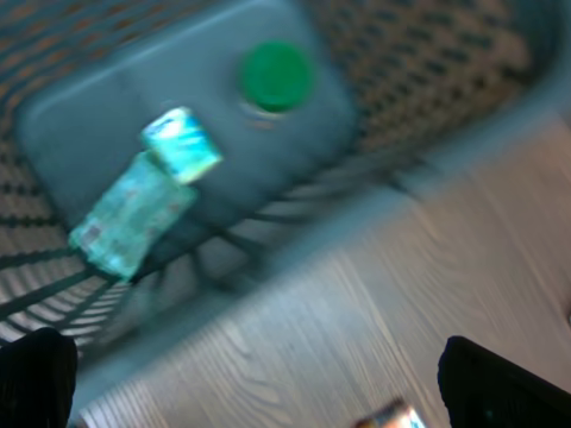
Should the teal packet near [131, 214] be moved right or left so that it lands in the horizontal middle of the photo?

Right.

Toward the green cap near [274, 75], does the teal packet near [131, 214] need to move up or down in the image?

Up.

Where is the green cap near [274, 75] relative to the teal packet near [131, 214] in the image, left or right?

Right.

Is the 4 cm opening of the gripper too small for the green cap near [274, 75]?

Yes.

